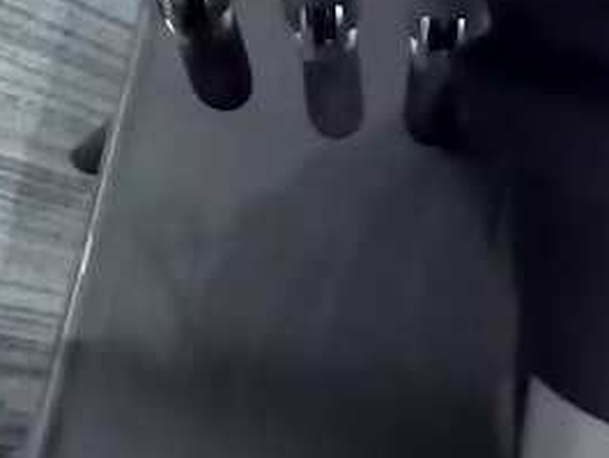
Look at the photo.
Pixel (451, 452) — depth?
It's about 16.0 cm away.

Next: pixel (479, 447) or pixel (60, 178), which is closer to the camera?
Pretty sure it's pixel (479, 447).

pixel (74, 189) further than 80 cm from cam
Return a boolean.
False

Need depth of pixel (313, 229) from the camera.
Close to 22.8 cm.

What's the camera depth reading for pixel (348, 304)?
Roughly 20.4 cm.

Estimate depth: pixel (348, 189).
Depth: 21.6 cm.

